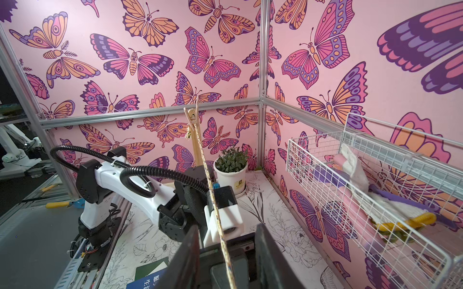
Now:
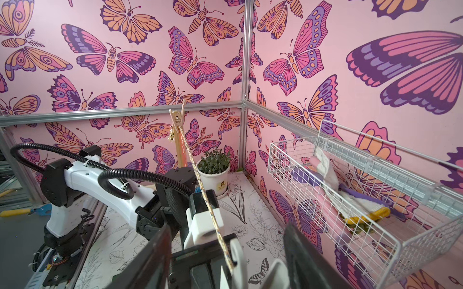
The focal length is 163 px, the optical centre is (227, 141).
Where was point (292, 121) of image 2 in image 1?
[314, 117]
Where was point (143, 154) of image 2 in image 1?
[163, 153]
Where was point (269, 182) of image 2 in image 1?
[289, 182]
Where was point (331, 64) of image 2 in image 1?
[359, 50]
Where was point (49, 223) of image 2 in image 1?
[82, 216]
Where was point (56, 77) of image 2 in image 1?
[87, 83]
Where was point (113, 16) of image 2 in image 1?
[134, 22]
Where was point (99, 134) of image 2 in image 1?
[125, 135]
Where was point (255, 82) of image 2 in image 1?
[273, 76]
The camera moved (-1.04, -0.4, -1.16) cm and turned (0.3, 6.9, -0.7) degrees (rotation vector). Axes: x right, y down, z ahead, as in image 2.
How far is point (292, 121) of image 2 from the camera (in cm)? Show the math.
In image 1: (314, 117)
Lens distortion: small
Corrected for the turn = (314, 117) rotated by (-0.3, -6.9, 0.7) degrees = (290, 120)
Parallax in x = 290 - 292 = -2 px, too small to triangulate
Estimated depth ≈ 56.1 cm
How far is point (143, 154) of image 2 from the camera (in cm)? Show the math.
In image 1: (163, 153)
Lens distortion: small
Corrected for the turn = (163, 153) rotated by (-0.3, -6.9, 0.7) degrees = (139, 154)
Parallax in x = 139 - 143 = -4 px, too small to triangulate
Estimated depth ≈ 84.0 cm
